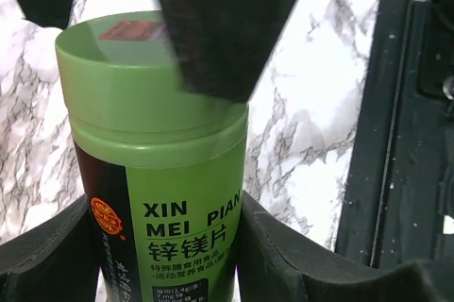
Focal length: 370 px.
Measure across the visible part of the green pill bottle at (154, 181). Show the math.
Real span ≈ 4.1 cm
Edges: (95, 194), (243, 162)
Span in the image = √((243 - 95)² + (194 - 162)²) = 151 px
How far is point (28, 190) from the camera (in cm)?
35.3
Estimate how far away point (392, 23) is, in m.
0.383
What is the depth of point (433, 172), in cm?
33.0
